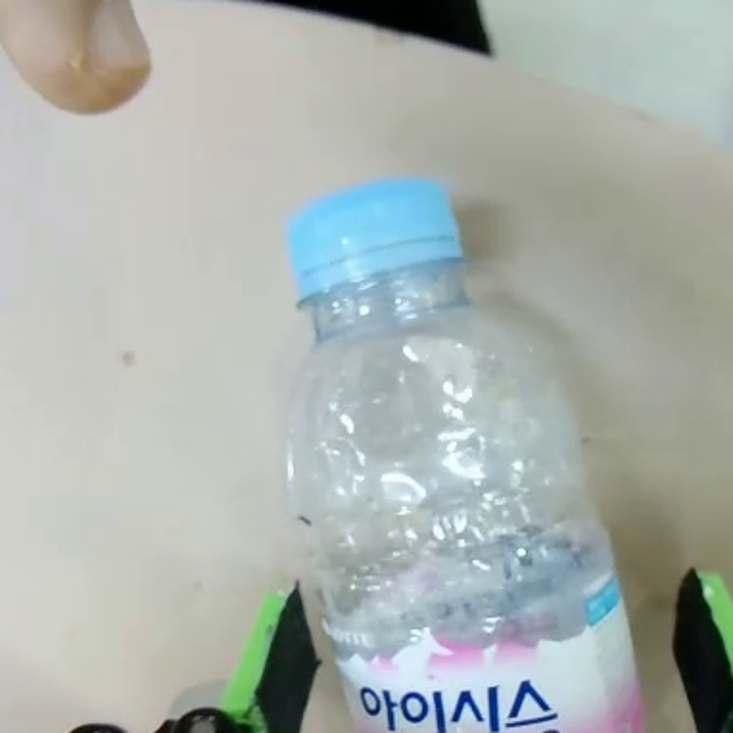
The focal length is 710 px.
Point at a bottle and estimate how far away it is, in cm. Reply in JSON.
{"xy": [459, 543], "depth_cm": 11.5}
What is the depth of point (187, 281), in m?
0.16
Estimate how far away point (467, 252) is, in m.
0.15
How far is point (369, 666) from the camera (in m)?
0.12
